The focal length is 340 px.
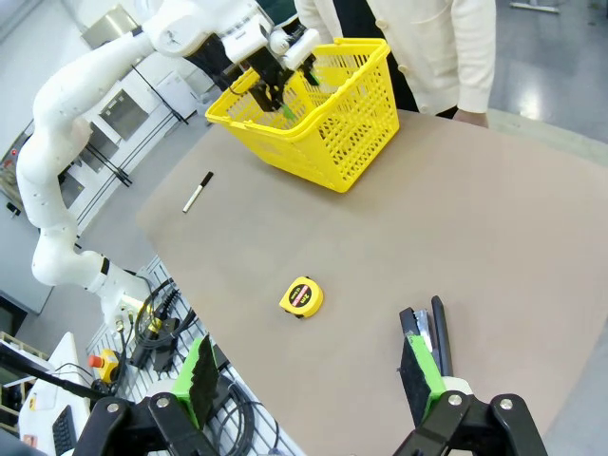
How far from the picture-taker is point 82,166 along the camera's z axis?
148.77 inches

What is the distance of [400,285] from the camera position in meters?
0.472

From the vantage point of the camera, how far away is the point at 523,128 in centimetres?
151.9

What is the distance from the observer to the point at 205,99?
3917mm

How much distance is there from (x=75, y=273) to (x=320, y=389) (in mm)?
746

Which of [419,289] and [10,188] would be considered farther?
[10,188]

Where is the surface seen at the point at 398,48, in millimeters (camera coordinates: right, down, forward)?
(200, -396, 638)

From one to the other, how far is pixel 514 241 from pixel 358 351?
0.866 feet

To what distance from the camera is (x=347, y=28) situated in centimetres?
68.2

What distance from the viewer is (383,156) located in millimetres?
630

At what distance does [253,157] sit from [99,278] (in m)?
0.565

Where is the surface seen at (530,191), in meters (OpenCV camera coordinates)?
(0.338, -0.067, 0.435)

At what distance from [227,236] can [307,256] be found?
8.98 inches

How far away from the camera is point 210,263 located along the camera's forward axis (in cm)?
71.4

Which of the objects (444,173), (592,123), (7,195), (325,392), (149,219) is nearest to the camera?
(325,392)

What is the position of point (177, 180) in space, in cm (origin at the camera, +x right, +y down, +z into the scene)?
(-40.1, -17.4, 103.1)

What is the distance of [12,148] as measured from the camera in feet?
9.609

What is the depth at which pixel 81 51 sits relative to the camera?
3.019 meters

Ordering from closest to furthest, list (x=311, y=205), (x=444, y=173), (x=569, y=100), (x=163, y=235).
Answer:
(x=444, y=173), (x=311, y=205), (x=163, y=235), (x=569, y=100)

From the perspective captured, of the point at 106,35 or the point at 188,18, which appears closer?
the point at 188,18

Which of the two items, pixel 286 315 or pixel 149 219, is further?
pixel 149 219

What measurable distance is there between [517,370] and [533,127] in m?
1.689

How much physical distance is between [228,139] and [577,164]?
2.968ft
